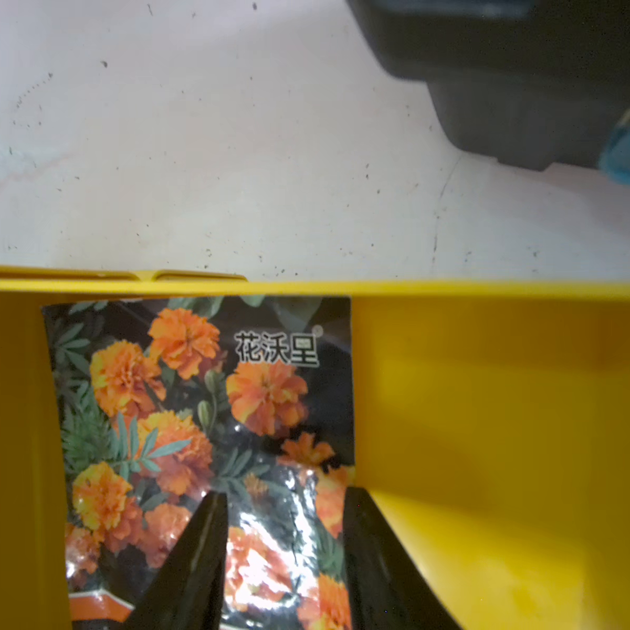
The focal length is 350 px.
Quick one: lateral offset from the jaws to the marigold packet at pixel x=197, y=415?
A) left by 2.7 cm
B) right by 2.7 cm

A) left by 2.7 cm

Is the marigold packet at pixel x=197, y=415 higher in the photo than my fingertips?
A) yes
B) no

A) yes

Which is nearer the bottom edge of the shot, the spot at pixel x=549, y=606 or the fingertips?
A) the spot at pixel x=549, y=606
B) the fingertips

A) the spot at pixel x=549, y=606

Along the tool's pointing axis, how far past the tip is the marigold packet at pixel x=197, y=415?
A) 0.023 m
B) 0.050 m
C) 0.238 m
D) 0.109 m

A) 0.023 m

